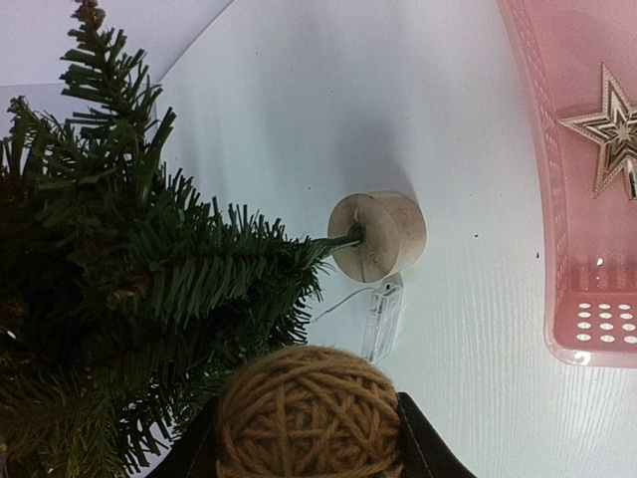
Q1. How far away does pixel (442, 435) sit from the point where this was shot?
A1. 11.7 in

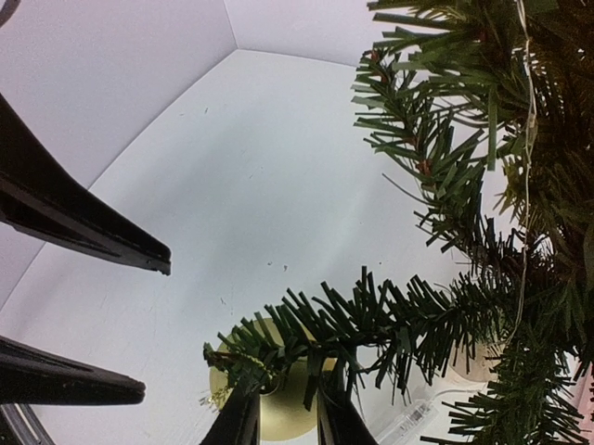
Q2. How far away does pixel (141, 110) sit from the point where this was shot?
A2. 18.9 in

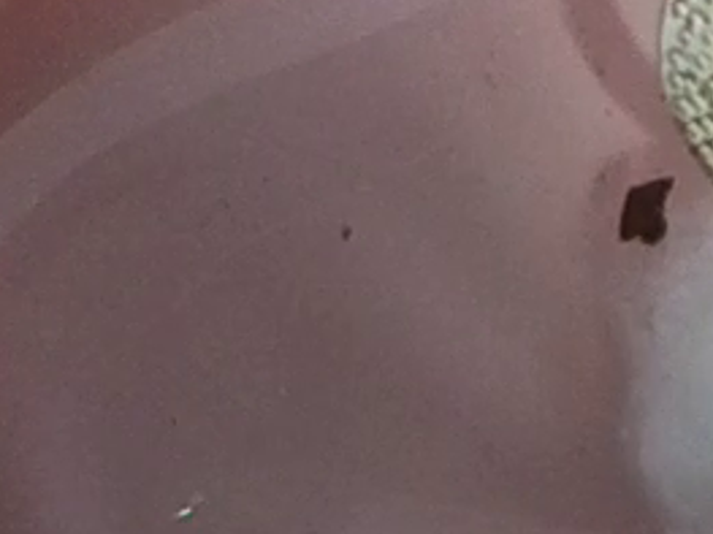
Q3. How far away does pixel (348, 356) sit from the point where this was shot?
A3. 3.3 in

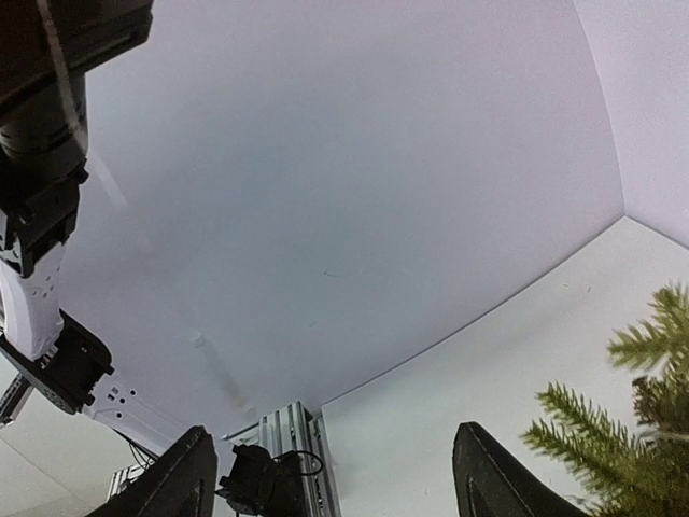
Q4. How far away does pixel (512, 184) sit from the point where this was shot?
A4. 20.7 in

